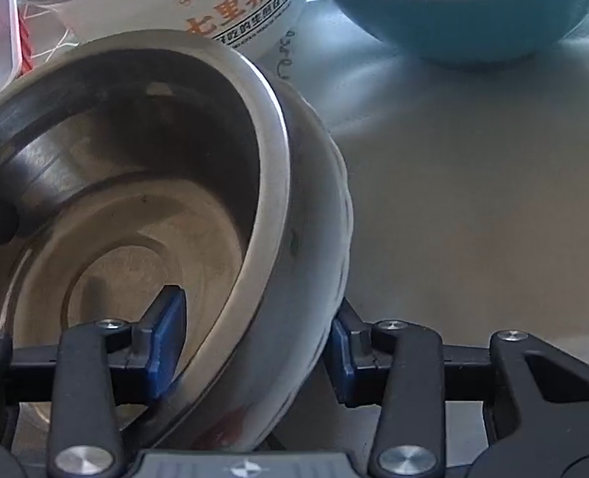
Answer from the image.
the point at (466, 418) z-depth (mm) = 134
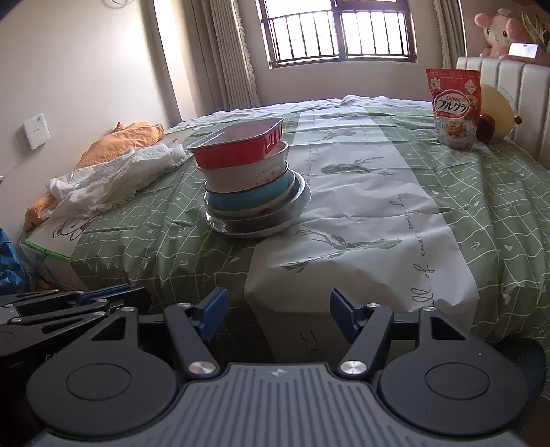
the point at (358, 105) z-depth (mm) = 1191
